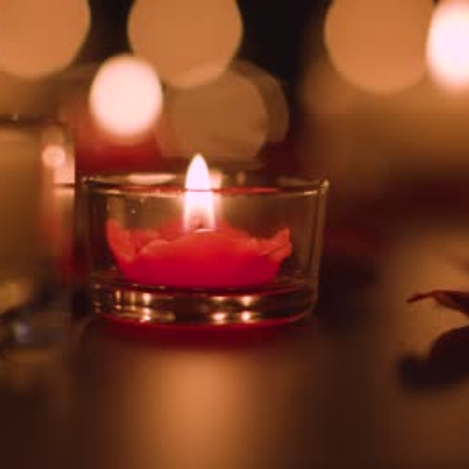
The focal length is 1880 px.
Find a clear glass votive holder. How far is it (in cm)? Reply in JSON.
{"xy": [203, 247], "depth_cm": 41.5}
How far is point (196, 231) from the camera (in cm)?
42.1
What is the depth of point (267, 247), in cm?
42.6
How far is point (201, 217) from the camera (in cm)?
42.1
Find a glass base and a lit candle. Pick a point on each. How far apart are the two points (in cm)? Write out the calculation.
Glass base: at (203, 304), depth ≈ 41.1 cm
Lit candle: at (198, 246), depth ≈ 41.5 cm
Offset in the image plane ≈ 1.3 cm
Depth offset = 41.5 - 41.1 = 0.4 cm
Straight-line distance = √(offset in the image plane² + depth offset²) = √(1.3² + 0.4²) = 1.4 cm
